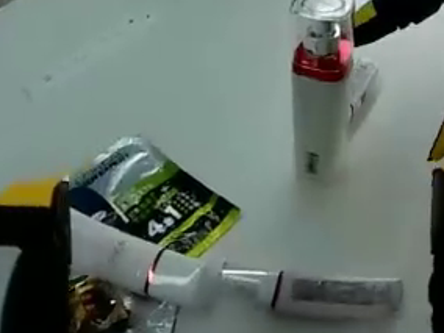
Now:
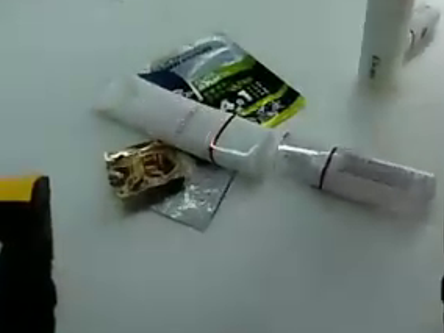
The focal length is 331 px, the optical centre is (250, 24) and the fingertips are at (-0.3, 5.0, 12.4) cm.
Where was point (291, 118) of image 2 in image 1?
[228, 233]
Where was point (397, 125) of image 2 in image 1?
[349, 221]
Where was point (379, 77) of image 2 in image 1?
[320, 172]
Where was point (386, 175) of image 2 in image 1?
[345, 294]
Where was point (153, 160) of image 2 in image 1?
[92, 297]
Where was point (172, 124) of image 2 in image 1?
[102, 259]
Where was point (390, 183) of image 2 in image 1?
[350, 302]
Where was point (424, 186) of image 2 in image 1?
[389, 295]
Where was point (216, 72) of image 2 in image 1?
[137, 186]
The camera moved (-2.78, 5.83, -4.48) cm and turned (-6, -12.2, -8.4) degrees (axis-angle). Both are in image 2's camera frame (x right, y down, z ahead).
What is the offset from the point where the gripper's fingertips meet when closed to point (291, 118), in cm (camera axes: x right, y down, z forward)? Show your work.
Same point in image 1: (228, 233)
Lens distortion: too large to triangulate
Depth by eye ≈ 29.1 cm
Right of the camera ≈ 3.8 cm
Down from the camera ≈ 8.6 cm
From the fingertips = (right, down, depth) - fingertips = (3.8, 8.6, 29.1) - (-0.3, 5.0, 12.4) = (4.1, 3.6, 16.7) cm
Would the fingertips close on that exact spot? no
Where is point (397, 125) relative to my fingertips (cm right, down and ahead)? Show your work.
Same point in image 1: (349, 221)
Lens distortion: too large to triangulate
Depth by eye ≈ 26.8 cm
Right of the camera ≈ 13.4 cm
Down from the camera ≈ 9.2 cm
From the fingertips = (right, down, depth) - fingertips = (13.4, 9.2, 26.8) - (-0.3, 5.0, 12.4) = (13.7, 4.2, 14.4) cm
Would the fingertips close on that exact spot? no
